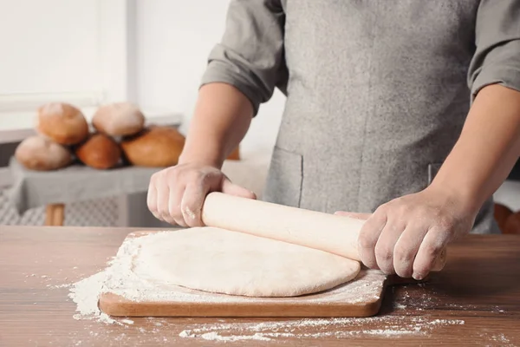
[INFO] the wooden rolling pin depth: 5 feet
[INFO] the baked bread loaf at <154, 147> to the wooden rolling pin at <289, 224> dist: 4 feet
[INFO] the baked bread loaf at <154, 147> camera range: 9 feet
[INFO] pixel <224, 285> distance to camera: 4 feet
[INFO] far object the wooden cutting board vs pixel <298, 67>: pixel <298, 67>
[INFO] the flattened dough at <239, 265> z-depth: 4 feet
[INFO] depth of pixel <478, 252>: 5 feet
